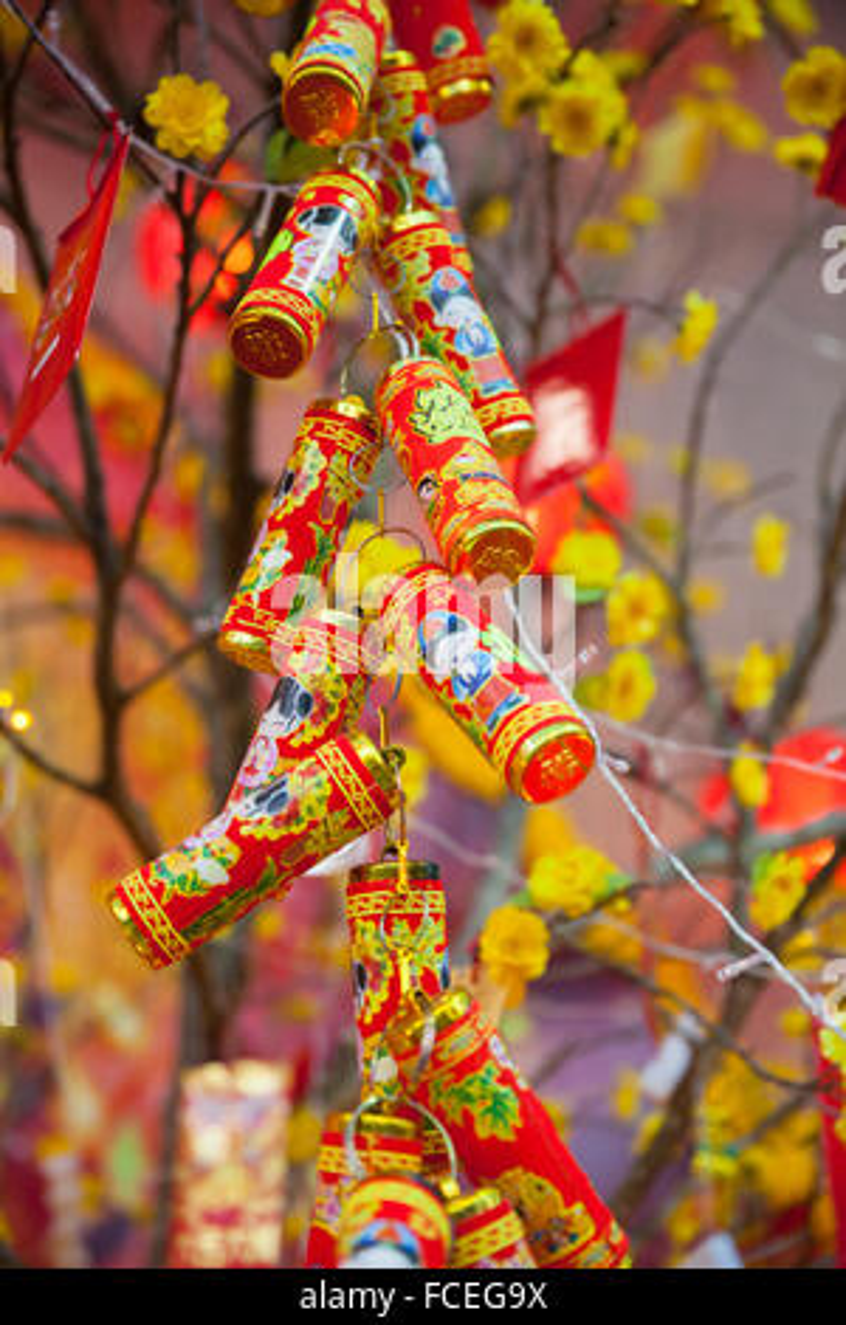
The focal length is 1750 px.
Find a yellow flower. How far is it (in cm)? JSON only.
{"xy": [582, 108], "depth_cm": 69.4}
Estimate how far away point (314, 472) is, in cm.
54.1
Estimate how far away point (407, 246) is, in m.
0.560
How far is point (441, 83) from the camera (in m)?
0.613
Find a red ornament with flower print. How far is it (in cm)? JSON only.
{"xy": [506, 1134], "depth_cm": 49.9}
